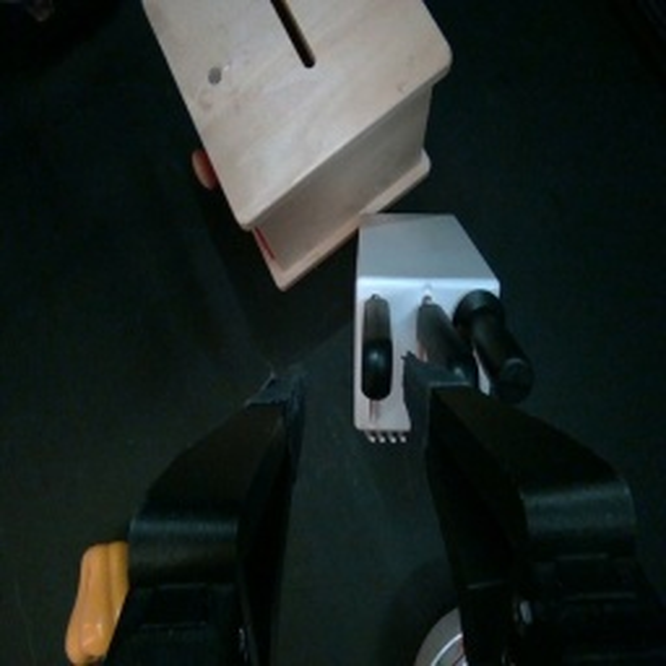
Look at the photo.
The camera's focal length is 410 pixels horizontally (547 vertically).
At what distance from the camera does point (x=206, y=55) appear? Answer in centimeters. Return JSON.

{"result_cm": 25.2}

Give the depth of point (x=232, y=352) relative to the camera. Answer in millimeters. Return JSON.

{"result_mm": 337}

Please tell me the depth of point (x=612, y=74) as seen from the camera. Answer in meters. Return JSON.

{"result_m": 0.350}

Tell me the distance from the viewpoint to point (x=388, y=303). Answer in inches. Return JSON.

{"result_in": 8.0}

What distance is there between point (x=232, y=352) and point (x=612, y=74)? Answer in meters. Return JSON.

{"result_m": 0.371}

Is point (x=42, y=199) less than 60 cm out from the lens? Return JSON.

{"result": true}

